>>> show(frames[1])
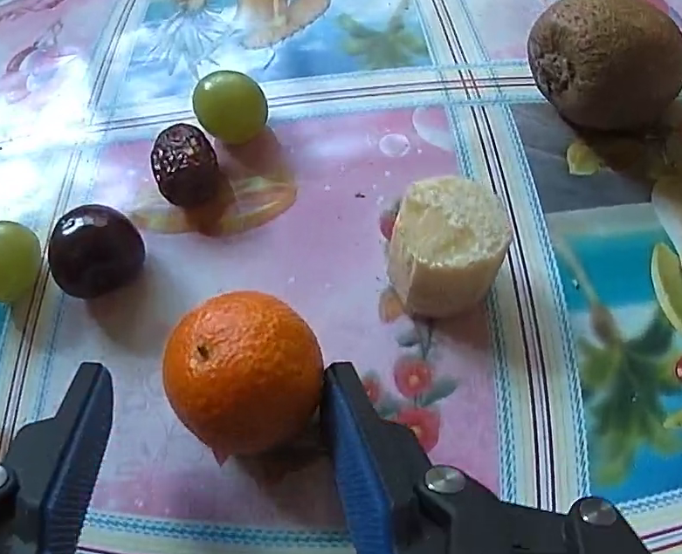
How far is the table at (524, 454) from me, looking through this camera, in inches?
4.7 inches.

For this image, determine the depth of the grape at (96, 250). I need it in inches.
5.3 inches.

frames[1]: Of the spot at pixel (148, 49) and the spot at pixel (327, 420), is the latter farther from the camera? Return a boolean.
False

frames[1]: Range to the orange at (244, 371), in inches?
3.9 inches.

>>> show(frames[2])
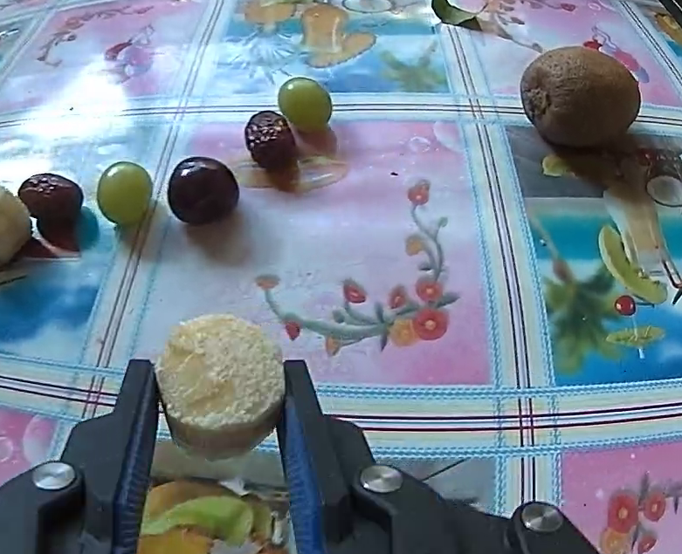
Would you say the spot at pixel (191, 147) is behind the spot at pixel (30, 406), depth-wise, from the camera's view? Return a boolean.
True

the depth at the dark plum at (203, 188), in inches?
7.7 inches.

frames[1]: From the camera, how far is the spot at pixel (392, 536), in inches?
2.7 inches.

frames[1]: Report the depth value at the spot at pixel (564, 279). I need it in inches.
5.5 inches.

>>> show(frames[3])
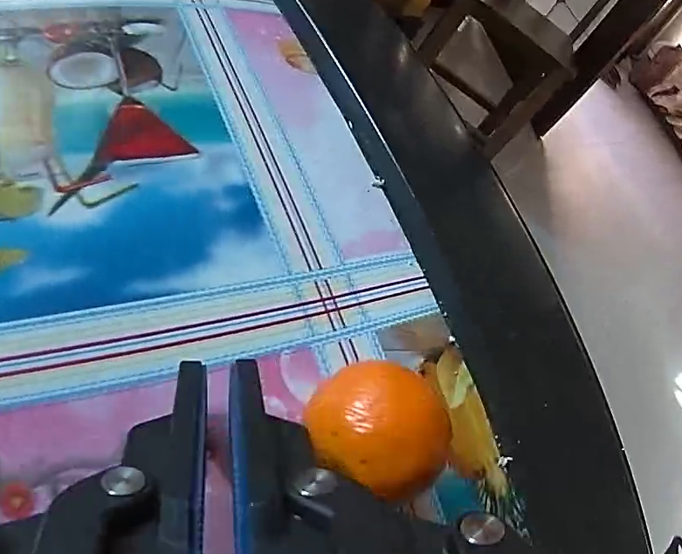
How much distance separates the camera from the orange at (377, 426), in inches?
4.5 inches.

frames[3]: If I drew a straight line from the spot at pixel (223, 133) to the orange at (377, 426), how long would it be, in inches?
4.4 inches.

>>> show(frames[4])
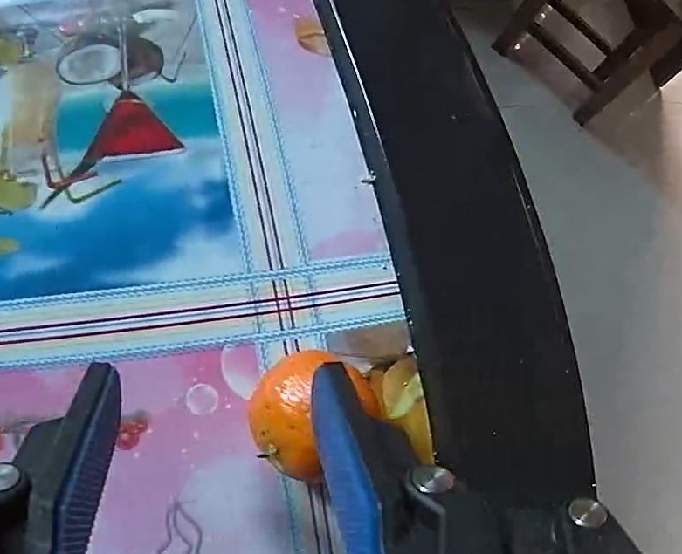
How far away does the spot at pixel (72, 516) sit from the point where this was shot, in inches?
2.8 inches.

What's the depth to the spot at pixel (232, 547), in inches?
5.8 inches.

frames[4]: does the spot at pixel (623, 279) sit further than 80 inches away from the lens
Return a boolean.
False

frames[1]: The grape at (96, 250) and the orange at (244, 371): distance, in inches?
2.6 inches.

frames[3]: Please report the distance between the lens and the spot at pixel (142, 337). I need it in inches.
5.1 inches.

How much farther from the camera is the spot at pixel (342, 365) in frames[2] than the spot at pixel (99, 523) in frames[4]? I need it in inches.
1.6 inches.

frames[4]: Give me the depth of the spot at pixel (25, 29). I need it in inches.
6.7 inches.

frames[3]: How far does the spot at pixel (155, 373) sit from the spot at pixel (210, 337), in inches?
0.7 inches.

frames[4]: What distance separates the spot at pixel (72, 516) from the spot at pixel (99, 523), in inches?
3.1 inches.

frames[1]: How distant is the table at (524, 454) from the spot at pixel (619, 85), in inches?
4.2 inches.

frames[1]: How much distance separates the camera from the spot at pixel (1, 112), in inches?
7.8 inches.

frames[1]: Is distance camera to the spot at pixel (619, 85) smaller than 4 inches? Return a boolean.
False

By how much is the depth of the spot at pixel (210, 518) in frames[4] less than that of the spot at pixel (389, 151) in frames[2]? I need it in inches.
3.3 inches.

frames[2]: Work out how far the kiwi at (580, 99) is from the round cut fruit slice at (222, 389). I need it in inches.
7.3 inches.

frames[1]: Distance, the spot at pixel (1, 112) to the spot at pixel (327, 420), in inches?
8.0 inches.

